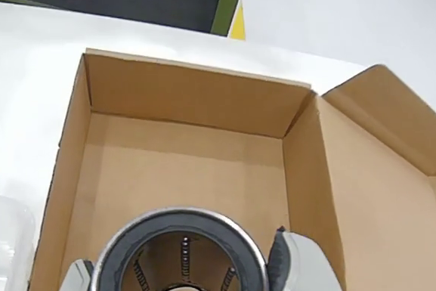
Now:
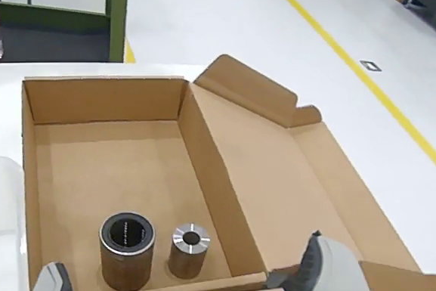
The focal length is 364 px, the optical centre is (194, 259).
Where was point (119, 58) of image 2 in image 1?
[225, 27]
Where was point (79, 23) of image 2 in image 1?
out of view
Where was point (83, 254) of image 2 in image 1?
out of view
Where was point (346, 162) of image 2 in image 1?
out of view
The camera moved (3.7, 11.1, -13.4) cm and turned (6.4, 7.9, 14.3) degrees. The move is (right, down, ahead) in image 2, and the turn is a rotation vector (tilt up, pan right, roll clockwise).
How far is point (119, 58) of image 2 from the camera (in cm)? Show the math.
In image 1: (225, 27)
Lens distortion: too large to triangulate
Depth ≈ 76.1 cm
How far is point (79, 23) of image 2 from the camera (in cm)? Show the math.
In image 1: out of view, so can't triangulate
Depth ≈ 97.2 cm
